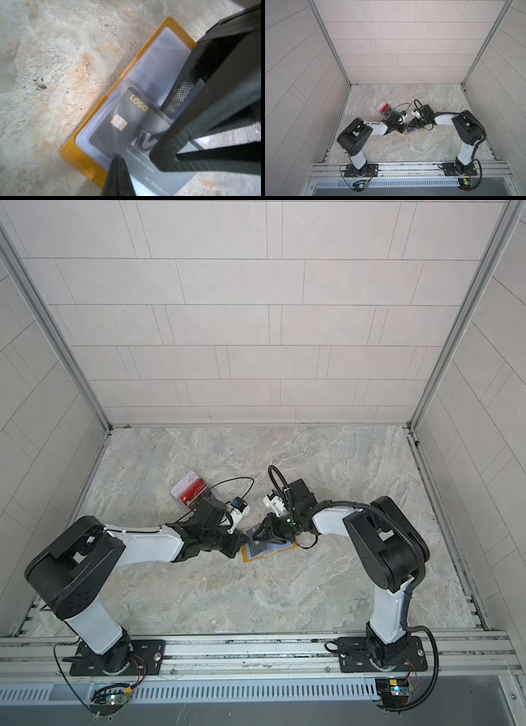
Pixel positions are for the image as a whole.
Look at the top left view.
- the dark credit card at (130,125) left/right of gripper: right
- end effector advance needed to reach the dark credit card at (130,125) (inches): 0.6
